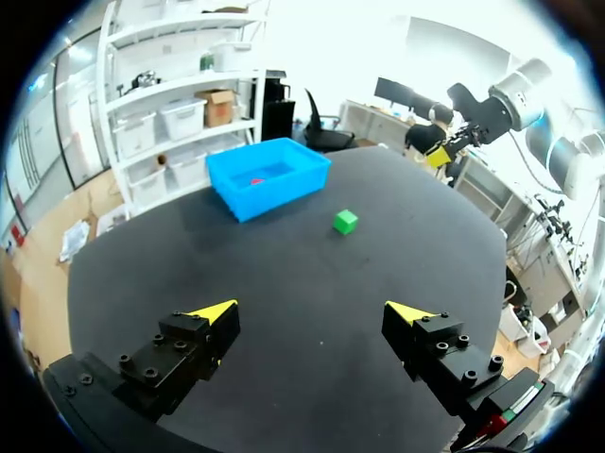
So how far away from us is the spot at pixel (203, 75) in this picture?
Looks like 84 centimetres.
Find the difference in distance from the camera, the spot at pixel (446, 110) versus the spot at pixel (339, 387).
The spot at pixel (446, 110) sits 98 centimetres further back.
What depth does the camera see the spot at pixel (383, 102) at?
About 256 centimetres.
camera to the spot at pixel (274, 234) distance pls
About 34 centimetres from the camera.
